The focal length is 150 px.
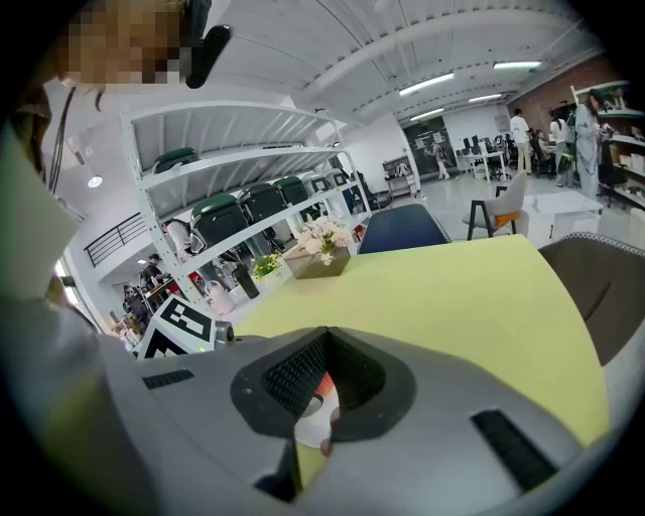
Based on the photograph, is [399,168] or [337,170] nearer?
[337,170]

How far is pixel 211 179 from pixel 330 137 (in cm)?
461.3

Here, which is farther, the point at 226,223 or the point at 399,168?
the point at 399,168

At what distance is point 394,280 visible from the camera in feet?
1.170

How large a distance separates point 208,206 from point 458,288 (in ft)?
3.394

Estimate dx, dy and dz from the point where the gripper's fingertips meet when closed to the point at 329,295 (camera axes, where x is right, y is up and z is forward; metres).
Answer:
(0.015, -0.064, 0.308)

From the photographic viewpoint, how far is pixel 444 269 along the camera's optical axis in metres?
0.304

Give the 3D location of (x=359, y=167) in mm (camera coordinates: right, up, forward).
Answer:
(1148, 3008, 4854)

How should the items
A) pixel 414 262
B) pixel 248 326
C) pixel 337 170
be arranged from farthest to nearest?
pixel 337 170 > pixel 248 326 > pixel 414 262

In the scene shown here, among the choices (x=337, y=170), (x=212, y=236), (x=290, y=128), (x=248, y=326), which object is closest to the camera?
(x=248, y=326)

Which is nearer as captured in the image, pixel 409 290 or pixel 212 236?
pixel 409 290

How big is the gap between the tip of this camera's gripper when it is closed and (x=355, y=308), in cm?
24.8

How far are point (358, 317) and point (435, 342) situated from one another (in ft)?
0.512

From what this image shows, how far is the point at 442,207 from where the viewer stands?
2671 millimetres

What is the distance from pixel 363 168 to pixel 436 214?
10.743 ft

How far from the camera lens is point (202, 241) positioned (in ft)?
2.165

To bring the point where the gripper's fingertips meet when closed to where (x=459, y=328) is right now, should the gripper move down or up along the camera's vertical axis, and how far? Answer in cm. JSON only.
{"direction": "down", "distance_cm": 6.6}

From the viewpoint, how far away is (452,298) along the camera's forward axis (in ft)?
0.769

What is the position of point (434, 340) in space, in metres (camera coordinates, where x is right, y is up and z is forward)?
(0.170, -0.135, 0.191)

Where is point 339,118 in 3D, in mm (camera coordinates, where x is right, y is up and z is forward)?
(313, 3330, 3011)

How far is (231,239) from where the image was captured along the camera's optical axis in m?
0.700

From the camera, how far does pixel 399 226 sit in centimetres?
67.7

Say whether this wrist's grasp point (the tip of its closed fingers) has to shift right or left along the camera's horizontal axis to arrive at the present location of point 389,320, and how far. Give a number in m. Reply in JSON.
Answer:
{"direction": "right", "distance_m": 0.127}

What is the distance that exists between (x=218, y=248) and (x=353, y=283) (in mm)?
651

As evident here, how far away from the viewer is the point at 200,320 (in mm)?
129

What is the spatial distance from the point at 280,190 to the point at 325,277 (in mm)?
832

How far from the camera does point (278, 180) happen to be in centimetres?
113.8
